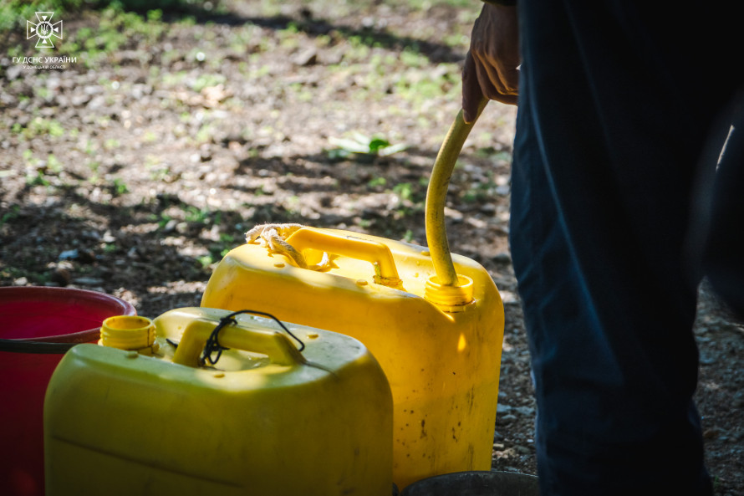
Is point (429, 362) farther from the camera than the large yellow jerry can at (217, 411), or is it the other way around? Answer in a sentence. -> That's point (429, 362).
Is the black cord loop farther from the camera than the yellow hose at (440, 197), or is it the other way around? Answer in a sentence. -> That's the yellow hose.
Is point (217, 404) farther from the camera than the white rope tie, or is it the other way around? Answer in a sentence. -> That's the white rope tie.
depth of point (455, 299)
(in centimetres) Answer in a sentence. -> I'd say 111.6cm.
